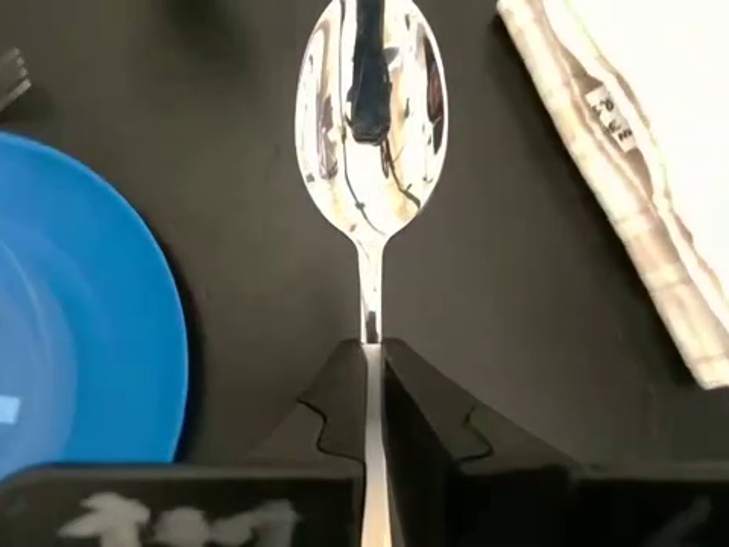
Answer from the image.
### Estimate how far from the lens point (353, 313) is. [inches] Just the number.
10.0

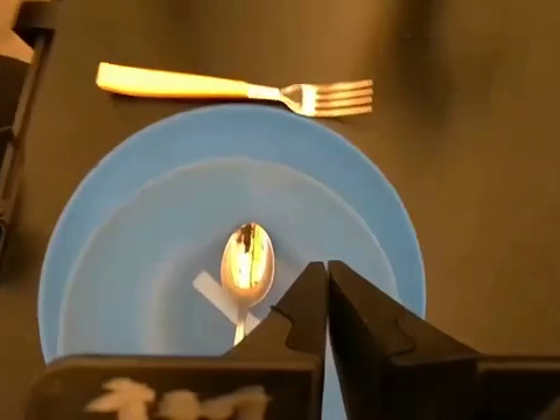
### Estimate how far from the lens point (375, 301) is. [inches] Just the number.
3.0

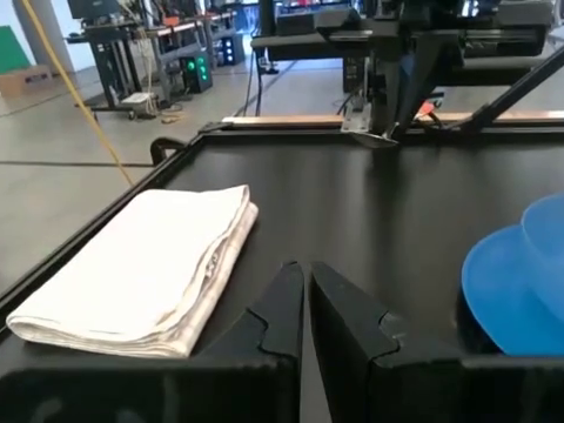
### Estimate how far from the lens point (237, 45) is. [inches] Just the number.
210.9

